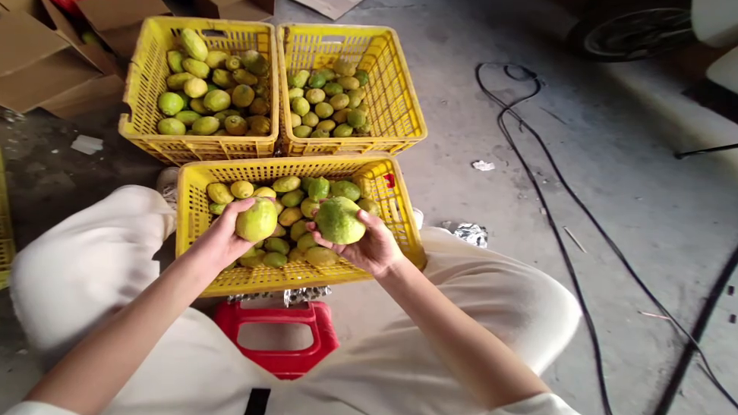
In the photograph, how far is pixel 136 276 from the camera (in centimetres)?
24.0

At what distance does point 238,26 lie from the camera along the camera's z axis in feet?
1.608

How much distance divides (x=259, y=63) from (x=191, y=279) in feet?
2.343

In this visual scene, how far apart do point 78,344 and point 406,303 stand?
347mm

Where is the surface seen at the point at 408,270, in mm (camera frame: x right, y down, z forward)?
(41, 100, 333)

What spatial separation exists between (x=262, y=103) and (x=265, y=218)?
1.863 feet

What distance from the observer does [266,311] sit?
59.5 centimetres

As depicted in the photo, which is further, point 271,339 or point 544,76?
point 544,76

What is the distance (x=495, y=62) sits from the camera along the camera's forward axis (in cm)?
119.6

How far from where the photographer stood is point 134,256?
249 millimetres

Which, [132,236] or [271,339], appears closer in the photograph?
[132,236]

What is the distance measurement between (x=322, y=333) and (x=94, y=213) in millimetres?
546

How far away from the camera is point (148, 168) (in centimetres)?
57.7

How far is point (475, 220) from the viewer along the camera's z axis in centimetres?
96.6

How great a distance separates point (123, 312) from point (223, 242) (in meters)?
0.133

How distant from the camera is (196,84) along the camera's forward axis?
502 millimetres

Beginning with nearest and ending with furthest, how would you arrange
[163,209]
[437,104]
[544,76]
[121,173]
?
[163,209] → [121,173] → [437,104] → [544,76]

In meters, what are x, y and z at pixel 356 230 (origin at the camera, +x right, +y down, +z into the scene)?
(-0.017, 0.034, 0.291)

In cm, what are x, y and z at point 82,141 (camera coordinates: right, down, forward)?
(-88.9, -27.0, 48.5)

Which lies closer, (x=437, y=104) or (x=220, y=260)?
(x=220, y=260)

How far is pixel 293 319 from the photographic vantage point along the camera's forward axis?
575 millimetres

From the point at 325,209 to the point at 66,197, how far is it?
879mm

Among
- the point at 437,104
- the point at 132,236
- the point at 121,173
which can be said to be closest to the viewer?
the point at 132,236
